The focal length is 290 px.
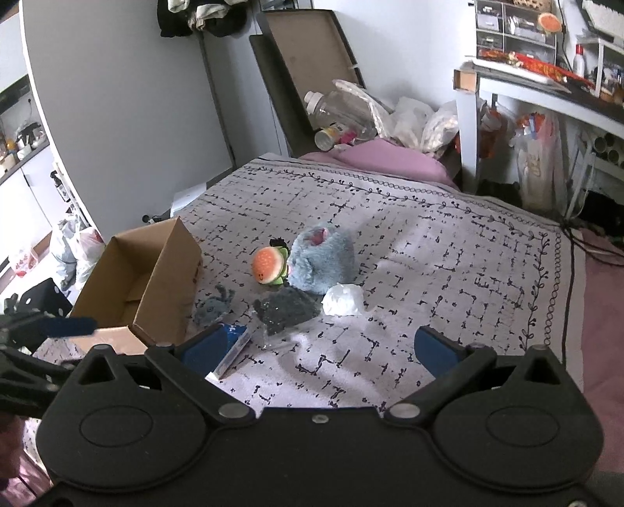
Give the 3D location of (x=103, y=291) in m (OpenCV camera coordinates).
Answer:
(-0.350, 0.057, 0.372)

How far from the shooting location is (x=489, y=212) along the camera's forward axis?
0.42 metres

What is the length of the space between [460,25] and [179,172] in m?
1.51

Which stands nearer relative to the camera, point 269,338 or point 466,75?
point 269,338

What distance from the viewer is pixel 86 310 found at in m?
0.32

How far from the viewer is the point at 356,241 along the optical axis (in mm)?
446

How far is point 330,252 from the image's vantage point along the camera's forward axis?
351 mm

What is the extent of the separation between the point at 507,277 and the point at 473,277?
0.172 ft

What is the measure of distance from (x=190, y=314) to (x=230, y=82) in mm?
1403

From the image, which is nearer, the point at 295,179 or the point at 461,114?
the point at 461,114

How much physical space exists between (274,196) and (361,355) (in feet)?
1.25

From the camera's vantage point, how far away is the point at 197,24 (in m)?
0.91

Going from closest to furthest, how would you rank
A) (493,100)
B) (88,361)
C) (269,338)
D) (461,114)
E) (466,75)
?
(88,361) → (269,338) → (466,75) → (461,114) → (493,100)

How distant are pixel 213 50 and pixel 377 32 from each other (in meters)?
0.95

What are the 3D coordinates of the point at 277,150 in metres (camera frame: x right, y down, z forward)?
(-0.221, -0.557, 1.442)

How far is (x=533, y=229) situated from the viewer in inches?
15.13

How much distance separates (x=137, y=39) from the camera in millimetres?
903

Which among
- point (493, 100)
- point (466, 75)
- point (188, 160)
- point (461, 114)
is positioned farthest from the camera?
point (188, 160)

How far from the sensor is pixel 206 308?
1.213 ft

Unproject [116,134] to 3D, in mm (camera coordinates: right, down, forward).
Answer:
(-990, -595, 1062)

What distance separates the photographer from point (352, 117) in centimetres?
76.3

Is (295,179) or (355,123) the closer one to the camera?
(295,179)

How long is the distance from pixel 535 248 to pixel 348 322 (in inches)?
12.52
